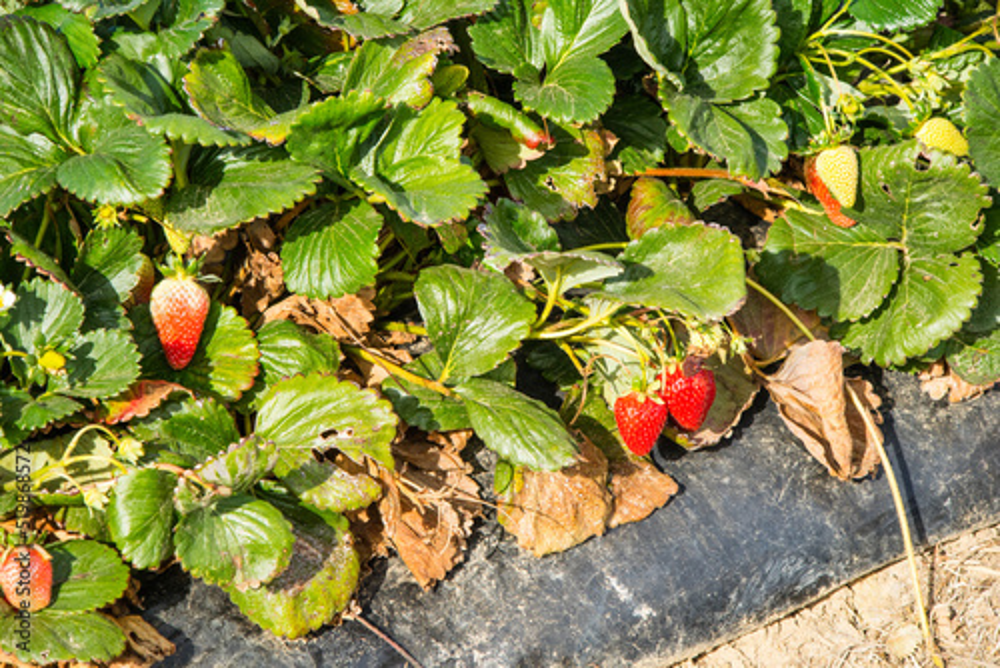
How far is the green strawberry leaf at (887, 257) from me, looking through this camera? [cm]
Around 63cm.

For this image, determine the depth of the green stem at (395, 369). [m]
Around 0.58m.

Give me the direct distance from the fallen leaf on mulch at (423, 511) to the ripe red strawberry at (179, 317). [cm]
Around 14cm.

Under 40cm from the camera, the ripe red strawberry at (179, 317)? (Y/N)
N.

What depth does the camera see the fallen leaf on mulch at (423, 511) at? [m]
Around 0.57m.

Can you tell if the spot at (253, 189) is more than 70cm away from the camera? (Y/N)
N.

